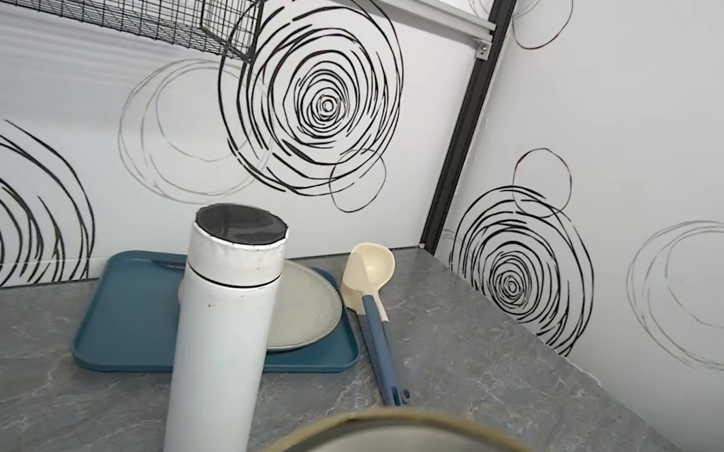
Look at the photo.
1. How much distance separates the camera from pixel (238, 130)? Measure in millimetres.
Pixel (238, 130) sits about 678 mm away.
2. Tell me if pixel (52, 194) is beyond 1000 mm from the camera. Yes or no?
No
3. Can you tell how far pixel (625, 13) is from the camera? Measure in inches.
The depth is 26.2 in.
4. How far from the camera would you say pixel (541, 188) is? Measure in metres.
0.793 m or so.
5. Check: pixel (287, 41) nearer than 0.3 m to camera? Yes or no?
No
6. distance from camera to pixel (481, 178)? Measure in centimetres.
The camera is 89.6 cm from pixel (481, 178).
